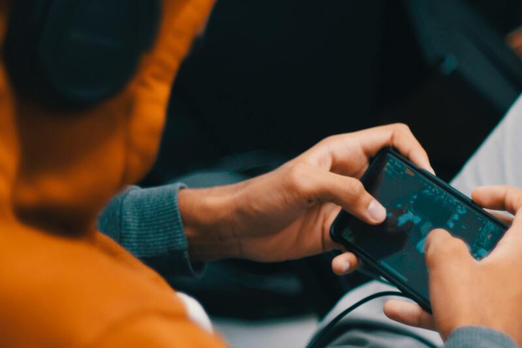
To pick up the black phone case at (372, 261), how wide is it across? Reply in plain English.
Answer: The estimated width of the black phone case at (372, 261) is 8 cm.
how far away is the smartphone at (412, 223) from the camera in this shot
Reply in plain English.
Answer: In this image, the depth of the smartphone at (412, 223) is roughly 57 cm.
